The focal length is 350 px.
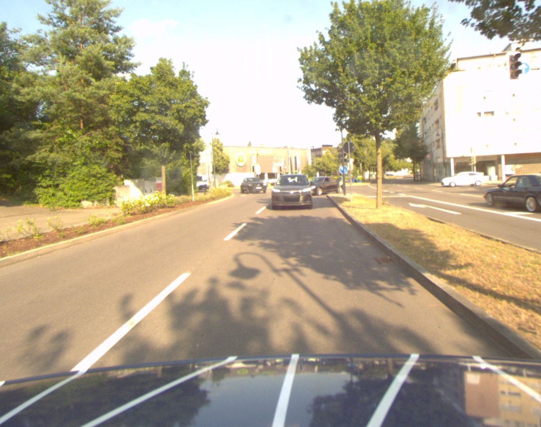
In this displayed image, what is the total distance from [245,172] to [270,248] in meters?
67.5

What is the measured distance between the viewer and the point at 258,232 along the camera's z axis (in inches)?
418

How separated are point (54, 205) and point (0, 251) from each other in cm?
945

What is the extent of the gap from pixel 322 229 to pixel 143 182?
13.3m

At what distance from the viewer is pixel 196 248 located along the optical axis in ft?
28.7

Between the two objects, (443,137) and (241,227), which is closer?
(241,227)

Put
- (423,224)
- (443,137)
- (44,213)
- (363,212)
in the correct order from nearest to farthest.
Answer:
(423,224)
(363,212)
(44,213)
(443,137)

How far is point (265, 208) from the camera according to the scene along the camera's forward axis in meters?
17.9

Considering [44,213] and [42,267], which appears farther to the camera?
[44,213]

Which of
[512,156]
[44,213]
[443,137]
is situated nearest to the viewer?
[44,213]

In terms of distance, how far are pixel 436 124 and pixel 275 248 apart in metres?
51.0

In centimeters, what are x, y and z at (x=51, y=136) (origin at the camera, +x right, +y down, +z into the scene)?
(-966, -350, 1626)

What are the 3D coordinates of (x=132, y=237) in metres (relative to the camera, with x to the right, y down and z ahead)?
(-3.97, 0.65, 10.78)

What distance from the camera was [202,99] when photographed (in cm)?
1601

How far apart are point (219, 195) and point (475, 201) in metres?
15.8

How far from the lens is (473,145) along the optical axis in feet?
127

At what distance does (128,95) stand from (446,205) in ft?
49.1

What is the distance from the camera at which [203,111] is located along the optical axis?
653 inches

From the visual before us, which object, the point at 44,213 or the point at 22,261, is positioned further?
the point at 44,213

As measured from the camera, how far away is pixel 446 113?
38998 mm

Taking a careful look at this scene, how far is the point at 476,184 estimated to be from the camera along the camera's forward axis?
33.5 metres

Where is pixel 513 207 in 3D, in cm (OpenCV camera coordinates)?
(918, -23, 1267)

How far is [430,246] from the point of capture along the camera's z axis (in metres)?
7.12
